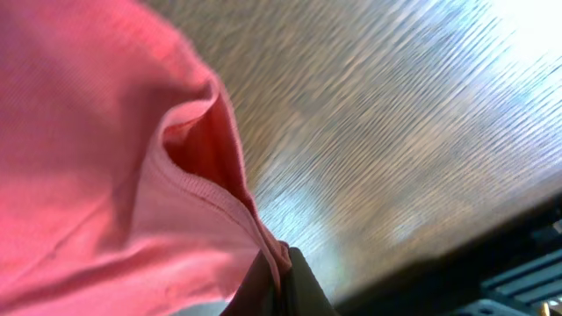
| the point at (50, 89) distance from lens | 10.6 cm |
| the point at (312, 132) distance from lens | 11.6 cm |
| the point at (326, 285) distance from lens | 20.4 cm |
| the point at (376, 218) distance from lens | 15.3 cm |
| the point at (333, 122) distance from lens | 11.3 cm |
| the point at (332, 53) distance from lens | 9.5 cm |
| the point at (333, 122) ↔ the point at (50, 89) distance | 10.8 cm |
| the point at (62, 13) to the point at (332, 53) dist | 8.6 cm |
